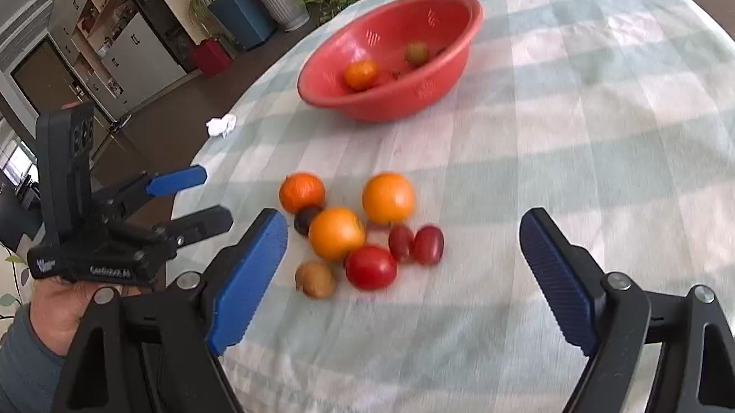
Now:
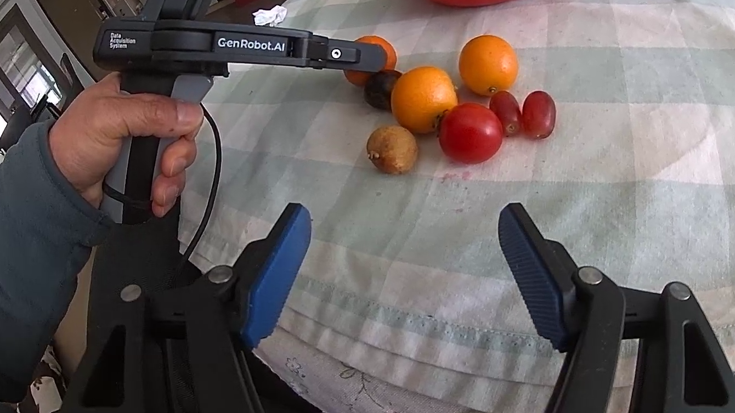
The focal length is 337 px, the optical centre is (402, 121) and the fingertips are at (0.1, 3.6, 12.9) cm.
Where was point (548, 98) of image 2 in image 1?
[435, 231]
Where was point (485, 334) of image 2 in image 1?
out of view
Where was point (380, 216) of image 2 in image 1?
[313, 331]
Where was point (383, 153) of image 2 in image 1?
[305, 287]
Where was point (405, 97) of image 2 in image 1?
[319, 239]
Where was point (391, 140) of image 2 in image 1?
[310, 277]
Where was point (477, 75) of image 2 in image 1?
[377, 213]
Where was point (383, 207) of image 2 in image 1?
[315, 324]
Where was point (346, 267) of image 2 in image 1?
[291, 370]
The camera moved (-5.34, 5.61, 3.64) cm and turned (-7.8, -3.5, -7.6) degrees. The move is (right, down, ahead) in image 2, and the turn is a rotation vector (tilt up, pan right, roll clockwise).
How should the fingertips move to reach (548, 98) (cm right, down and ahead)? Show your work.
Same point in image 1: (435, 231)
Lens distortion: too large to triangulate
Depth by eye ~ 16.9 cm
Right of the camera ~ 7.9 cm
Down from the camera ~ -1.2 cm
From the fingertips = (right, down, depth) - fingertips = (7.9, -1.2, 16.9) - (0.1, 3.6, 12.9) = (7.8, -4.8, 4.0) cm
Between the fingers? no
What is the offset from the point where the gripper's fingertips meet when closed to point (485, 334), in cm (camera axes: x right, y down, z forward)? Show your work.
Same point in image 1: out of view, so can't triangulate
Depth by eye ~ 11.1 cm
Right of the camera ~ 3.3 cm
Down from the camera ~ 8.4 cm
From the fingertips = (right, down, depth) - fingertips = (3.3, 8.4, 11.1) - (0.1, 3.6, 12.9) = (3.2, 4.8, -1.8) cm
Between the fingers? no
